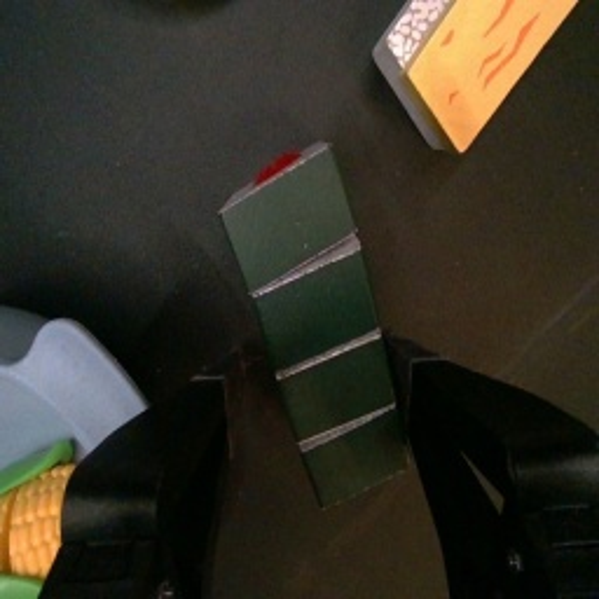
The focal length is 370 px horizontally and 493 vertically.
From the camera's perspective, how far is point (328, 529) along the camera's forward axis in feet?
0.604

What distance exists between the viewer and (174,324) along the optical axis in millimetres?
156

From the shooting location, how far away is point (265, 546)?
0.186 meters

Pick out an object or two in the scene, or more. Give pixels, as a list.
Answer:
- green sushi roll (317, 340)

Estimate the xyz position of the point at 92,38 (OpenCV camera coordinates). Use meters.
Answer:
(-0.075, -0.071, 0.130)

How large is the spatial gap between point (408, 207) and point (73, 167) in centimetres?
13.1

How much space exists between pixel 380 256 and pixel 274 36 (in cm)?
7.4

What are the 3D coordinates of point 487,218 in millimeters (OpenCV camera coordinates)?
(76, -25, 148)

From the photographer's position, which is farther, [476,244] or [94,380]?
[476,244]

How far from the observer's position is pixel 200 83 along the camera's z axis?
13.4 cm

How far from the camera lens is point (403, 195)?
0.145m

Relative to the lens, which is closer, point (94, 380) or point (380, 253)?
point (94, 380)

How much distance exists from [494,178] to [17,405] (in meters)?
0.212

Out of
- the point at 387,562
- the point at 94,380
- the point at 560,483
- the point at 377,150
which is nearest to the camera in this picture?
the point at 560,483

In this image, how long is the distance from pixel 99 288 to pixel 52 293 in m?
0.020

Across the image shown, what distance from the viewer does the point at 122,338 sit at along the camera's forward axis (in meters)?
0.157

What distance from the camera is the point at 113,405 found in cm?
10.6

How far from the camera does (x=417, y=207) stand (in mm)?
146
